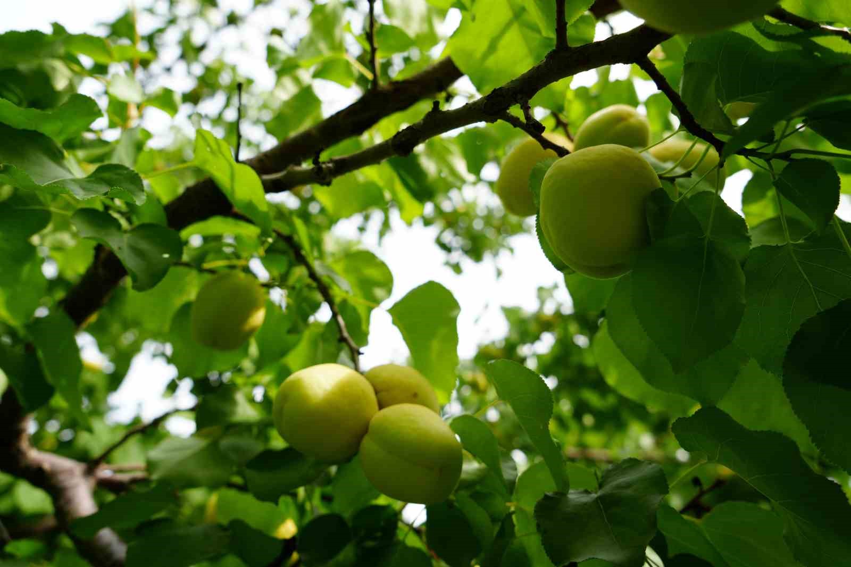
object length the blurred leaf at [530, 409]: 0.054 m.
the unripe green apricot at [598, 208] measured width: 0.046 m.
the thick brown branch at [482, 107] camera depth: 0.352 m.
d(the green leaf at [728, 534], the thick brown branch at [482, 107]): 0.203 m.
